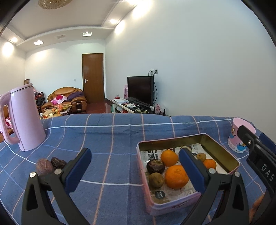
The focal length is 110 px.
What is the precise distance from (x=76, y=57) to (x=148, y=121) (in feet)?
14.410

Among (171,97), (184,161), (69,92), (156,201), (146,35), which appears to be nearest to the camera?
(184,161)

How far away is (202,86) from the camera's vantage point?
0.940 meters

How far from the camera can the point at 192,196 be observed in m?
0.099

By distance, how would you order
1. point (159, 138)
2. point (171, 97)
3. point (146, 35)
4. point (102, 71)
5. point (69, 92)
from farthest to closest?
point (102, 71) > point (69, 92) > point (146, 35) > point (171, 97) > point (159, 138)

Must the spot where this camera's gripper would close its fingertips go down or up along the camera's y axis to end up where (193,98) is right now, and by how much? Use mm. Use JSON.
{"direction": "up", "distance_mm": 271}

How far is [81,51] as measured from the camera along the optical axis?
3.191 metres

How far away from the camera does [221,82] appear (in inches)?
28.74

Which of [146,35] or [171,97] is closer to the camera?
[171,97]

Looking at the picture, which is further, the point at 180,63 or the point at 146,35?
the point at 146,35

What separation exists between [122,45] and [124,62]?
0.559 m

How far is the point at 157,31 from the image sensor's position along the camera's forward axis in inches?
48.79

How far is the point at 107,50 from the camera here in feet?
11.083

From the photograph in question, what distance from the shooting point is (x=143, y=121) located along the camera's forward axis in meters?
0.316

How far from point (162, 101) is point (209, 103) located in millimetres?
738

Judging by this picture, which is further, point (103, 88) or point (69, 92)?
point (103, 88)

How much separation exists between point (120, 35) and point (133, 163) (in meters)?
3.308

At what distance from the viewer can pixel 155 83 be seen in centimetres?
159.0

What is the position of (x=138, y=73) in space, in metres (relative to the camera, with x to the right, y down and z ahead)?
(0.076, -0.888, 1.951)

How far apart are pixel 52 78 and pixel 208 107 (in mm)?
4610

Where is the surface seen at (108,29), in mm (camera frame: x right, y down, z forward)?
(-916, -3054, 2582)

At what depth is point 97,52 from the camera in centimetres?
353.7

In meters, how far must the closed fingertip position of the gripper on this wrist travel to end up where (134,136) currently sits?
0.163

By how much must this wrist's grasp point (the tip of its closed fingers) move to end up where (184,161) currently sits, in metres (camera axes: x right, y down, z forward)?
(0.049, 0.007, -0.041)

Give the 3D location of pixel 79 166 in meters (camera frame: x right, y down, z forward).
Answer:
(-0.047, 0.041, 0.073)

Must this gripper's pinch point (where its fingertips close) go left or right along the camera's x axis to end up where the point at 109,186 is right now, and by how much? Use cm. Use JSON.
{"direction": "left", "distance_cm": 4.7}

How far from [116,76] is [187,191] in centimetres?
321.8
